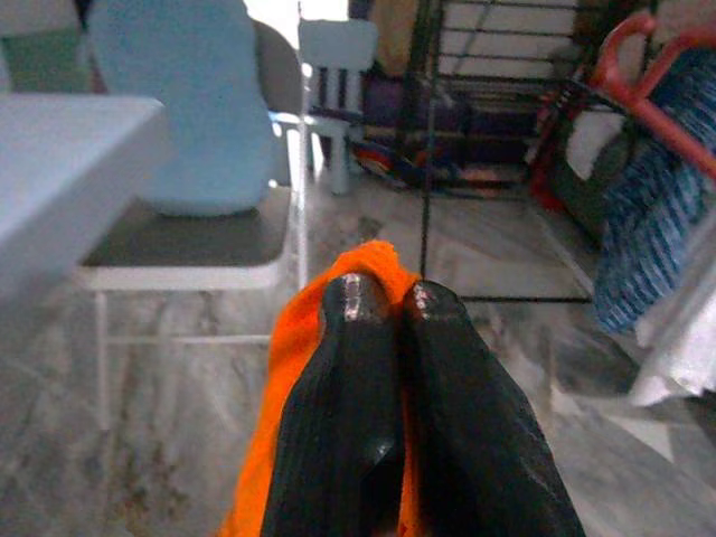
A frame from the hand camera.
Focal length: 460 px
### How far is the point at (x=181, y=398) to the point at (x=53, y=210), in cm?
80.1 centimetres

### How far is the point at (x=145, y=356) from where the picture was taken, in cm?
106.3 centimetres

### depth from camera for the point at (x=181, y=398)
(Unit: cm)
97.1 centimetres

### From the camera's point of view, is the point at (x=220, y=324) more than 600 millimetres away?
yes

